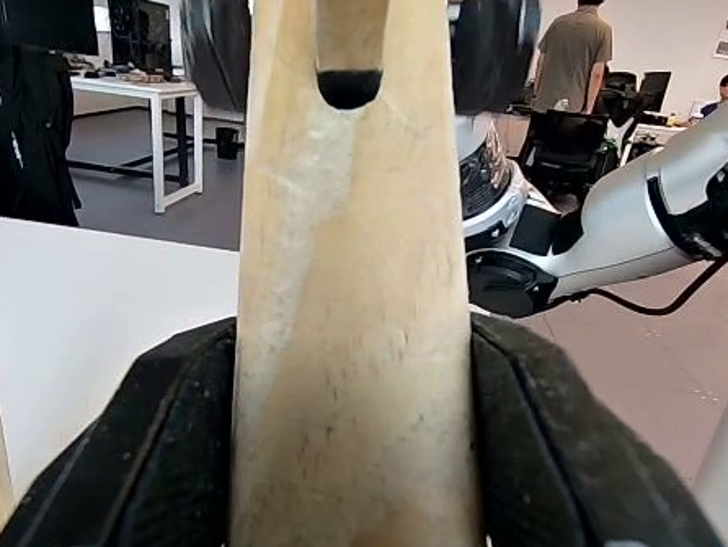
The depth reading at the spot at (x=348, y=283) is 77 millimetres.
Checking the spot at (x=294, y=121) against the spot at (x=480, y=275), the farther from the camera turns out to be the spot at (x=480, y=275).
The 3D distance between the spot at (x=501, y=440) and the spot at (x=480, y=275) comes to 298 millimetres.
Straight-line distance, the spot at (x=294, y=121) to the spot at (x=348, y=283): 27 millimetres.
